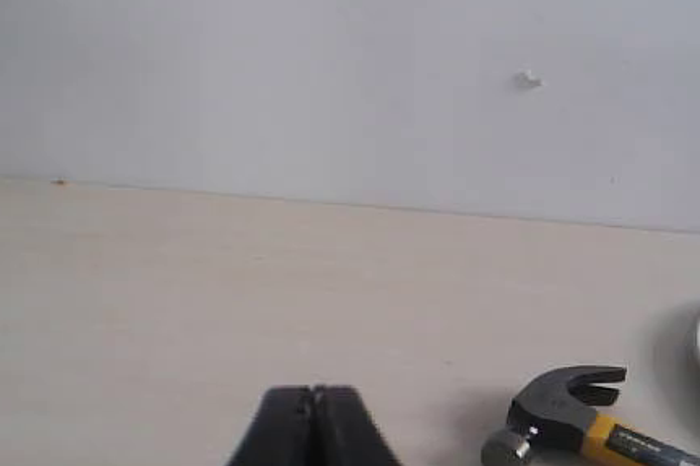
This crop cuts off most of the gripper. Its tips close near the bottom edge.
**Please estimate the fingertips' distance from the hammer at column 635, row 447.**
That's about 13.5 in.

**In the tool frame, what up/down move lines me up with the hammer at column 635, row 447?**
Move 6.9 in down.

